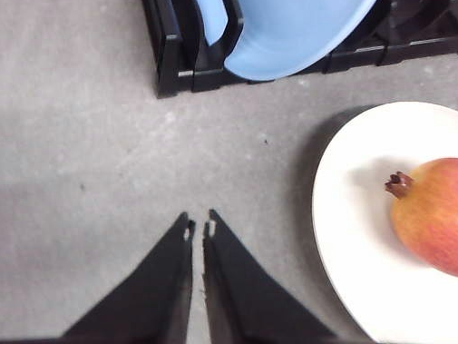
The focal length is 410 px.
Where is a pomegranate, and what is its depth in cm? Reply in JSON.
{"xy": [433, 212], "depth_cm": 26.0}
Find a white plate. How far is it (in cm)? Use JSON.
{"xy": [399, 299], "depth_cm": 29.4}
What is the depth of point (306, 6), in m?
0.288
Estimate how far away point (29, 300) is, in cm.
26.5
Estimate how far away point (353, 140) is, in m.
0.330
